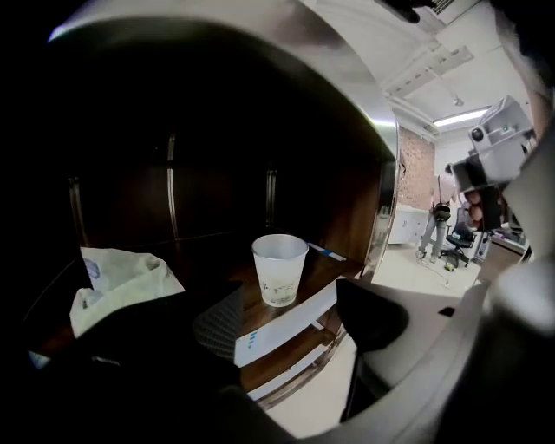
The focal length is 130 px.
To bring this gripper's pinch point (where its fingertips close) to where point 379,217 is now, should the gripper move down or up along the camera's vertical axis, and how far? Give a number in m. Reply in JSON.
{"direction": "up", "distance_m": 0.060}

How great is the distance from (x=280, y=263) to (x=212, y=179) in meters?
0.360

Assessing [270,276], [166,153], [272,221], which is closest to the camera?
[270,276]

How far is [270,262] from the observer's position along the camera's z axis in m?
0.113

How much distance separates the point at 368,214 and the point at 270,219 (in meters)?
0.344

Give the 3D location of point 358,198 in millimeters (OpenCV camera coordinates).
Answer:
(160, -48, 251)

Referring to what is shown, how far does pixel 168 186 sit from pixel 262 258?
0.363 m

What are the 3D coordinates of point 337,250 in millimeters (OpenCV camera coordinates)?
(134, 71, 301)

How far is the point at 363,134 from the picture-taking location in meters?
0.132

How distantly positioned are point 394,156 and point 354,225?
0.156m

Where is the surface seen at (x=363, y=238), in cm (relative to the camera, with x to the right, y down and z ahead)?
(17.1, 3.6, 25.0)

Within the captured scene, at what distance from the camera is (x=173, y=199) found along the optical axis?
11.88 inches

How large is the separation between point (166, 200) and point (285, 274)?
0.381 meters

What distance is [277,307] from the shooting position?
0.152 m

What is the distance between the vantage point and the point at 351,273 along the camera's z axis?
0.229 m

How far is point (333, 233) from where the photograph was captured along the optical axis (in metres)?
0.306

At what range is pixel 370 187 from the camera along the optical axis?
0.226 m

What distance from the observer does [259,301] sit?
16.2cm

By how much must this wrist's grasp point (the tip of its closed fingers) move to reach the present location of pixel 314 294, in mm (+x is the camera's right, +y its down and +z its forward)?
(39, 55, 66)

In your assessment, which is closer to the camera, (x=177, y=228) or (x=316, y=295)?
(x=316, y=295)

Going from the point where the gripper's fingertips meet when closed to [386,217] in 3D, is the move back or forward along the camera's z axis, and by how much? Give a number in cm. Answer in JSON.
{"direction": "forward", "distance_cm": 9.6}

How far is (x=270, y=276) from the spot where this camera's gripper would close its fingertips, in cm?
2.0

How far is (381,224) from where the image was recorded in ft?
0.710

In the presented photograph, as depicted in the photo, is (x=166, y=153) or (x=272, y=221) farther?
(x=272, y=221)

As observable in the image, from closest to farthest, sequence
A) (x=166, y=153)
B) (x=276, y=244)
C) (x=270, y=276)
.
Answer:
(x=270, y=276) → (x=276, y=244) → (x=166, y=153)

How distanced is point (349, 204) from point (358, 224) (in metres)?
0.048

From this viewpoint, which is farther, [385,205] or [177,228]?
[177,228]
